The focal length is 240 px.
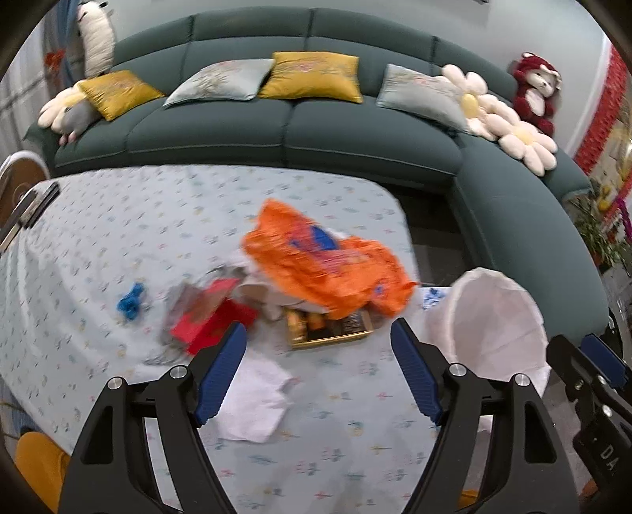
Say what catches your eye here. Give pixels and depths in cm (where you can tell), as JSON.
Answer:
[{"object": "little blue scrap", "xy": [130, 301], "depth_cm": 24.0}, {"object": "big orange bag", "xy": [328, 261], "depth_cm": 25.3}, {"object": "red packet", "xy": [213, 320]}, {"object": "white paper", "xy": [256, 404], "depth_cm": 20.0}, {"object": "small gold box", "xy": [331, 328], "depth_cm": 26.8}]

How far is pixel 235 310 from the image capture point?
0.908 feet

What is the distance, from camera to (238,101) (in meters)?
0.797

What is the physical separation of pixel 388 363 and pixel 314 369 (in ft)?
0.289

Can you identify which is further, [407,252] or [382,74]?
[382,74]

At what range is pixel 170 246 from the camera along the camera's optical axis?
32.4 cm

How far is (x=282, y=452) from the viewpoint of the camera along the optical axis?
7.34 inches

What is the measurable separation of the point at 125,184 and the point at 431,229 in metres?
1.185

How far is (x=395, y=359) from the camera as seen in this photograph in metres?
0.262

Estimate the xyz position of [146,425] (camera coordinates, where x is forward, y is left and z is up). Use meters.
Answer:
(0.172, 0.192, -0.189)

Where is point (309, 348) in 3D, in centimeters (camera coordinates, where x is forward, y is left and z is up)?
(26.2, 0.9, -10.3)

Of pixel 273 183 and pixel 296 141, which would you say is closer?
pixel 273 183

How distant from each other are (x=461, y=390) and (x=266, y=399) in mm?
198

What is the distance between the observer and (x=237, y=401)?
0.646 ft

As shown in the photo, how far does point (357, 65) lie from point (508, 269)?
3.767ft

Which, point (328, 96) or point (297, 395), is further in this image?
point (328, 96)

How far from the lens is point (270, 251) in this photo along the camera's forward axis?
0.232 m

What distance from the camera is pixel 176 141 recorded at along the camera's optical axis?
0.740 meters
